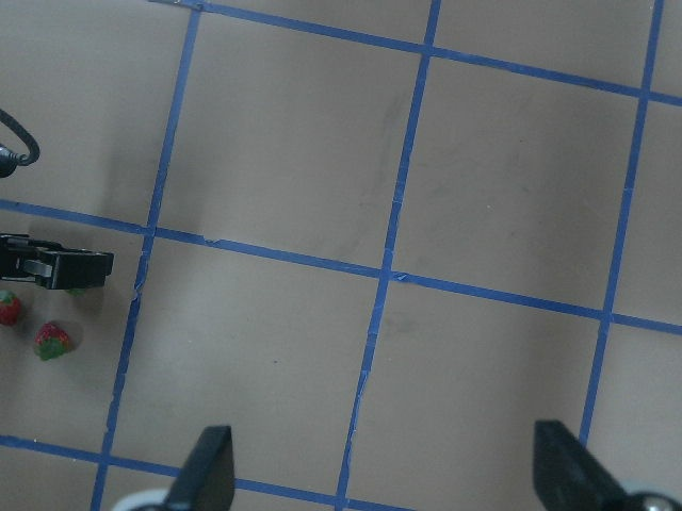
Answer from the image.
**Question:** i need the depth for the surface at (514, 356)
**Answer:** around 51.3 centimetres

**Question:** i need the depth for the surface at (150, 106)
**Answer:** around 50.6 centimetres

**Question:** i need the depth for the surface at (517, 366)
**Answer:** around 51.3 centimetres

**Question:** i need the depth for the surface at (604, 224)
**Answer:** around 51.7 centimetres

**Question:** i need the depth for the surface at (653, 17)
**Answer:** around 52.1 centimetres

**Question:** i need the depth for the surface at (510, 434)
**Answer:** around 51.3 centimetres

